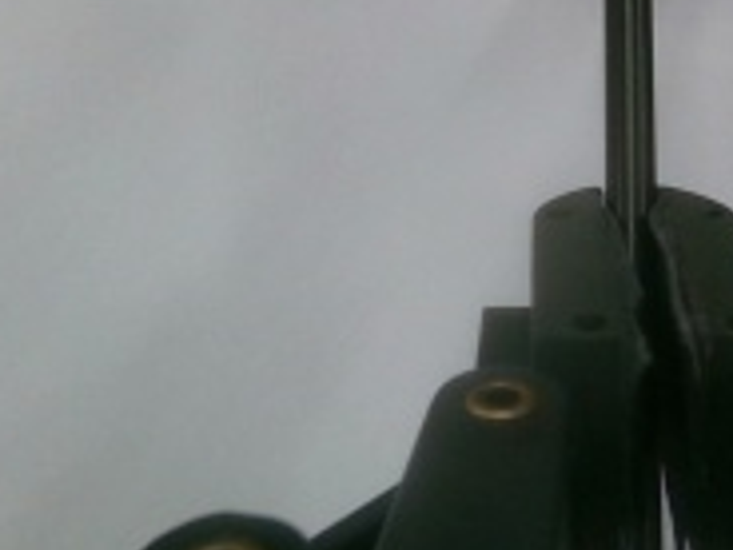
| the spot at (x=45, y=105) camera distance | 22 cm. |
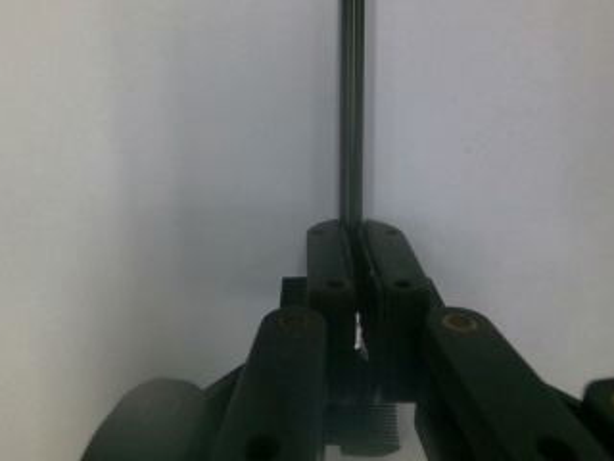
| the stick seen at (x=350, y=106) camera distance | 10 cm. |
